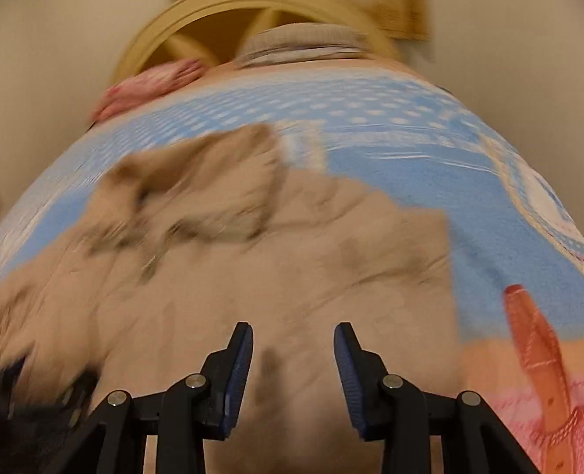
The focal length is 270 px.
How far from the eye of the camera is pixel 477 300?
0.179 m

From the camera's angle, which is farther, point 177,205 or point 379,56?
point 379,56

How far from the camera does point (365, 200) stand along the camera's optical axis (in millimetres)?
245

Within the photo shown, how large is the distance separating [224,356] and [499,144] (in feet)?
1.754

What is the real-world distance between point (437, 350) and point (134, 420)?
0.485ft

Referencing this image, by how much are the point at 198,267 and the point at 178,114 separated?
62.6 cm

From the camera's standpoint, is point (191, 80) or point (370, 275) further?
point (191, 80)

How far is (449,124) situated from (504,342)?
42.7cm

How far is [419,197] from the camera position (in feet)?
0.906

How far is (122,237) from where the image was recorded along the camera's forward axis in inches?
10.19

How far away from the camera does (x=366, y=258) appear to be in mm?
181

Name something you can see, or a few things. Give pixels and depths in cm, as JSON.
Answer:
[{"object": "bed", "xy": [485, 221], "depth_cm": 24.0}, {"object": "jacket", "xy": [288, 265], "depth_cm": 19.4}]

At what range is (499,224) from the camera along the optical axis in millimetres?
236

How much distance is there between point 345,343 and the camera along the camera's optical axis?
3.90 inches

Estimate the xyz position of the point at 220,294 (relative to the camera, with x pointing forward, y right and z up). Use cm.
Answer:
(18.6, -5.1, -4.1)

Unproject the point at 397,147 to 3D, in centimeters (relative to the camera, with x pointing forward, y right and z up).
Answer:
(36.0, 15.4, 13.4)

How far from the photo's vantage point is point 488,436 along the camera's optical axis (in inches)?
1.80
